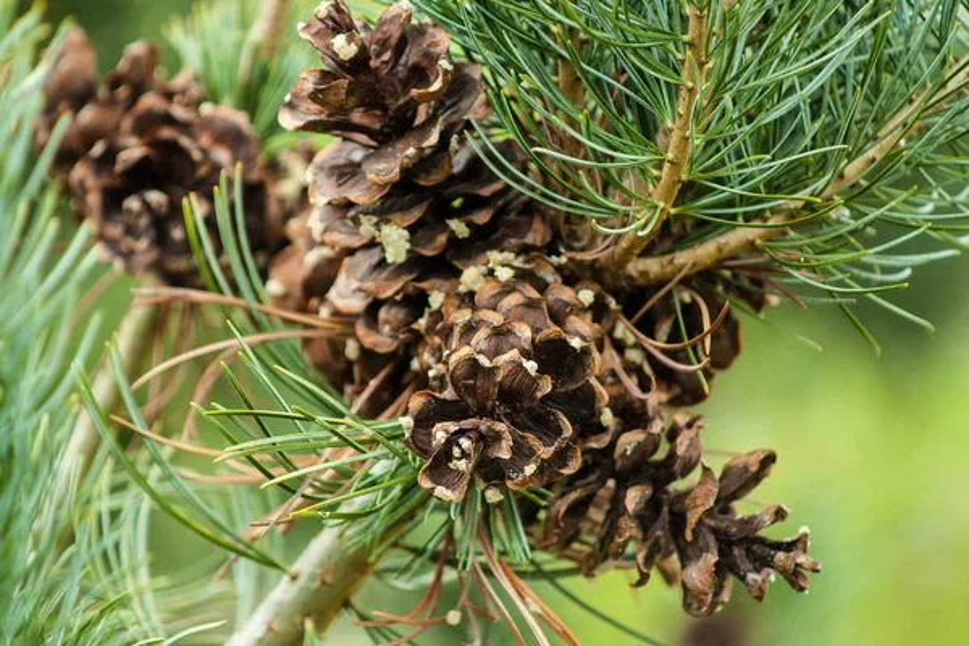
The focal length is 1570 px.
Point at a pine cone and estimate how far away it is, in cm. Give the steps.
Position in the image: (675, 517)
Edges: (562, 482), (817, 566)
Size in the image = √((817 − 562)² + (566 − 482)²) = 268 px
Physical size ≈ 5.7 cm
Distance = focal length × physical size ÷ size in the image = 1570 × 5.7 ÷ 268 = 33.4 cm
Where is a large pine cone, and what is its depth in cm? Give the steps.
Position in the image: (151, 159)
Edges: (60, 52), (260, 262)
Size in the image = √((260 − 60)² + (262 − 52)²) = 290 px
Physical size ≈ 7.8 cm
Distance = focal length × physical size ÷ size in the image = 1570 × 7.8 ÷ 290 = 42.2 cm
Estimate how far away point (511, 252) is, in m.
0.34
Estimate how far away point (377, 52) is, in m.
0.33
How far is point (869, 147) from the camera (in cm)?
33.6
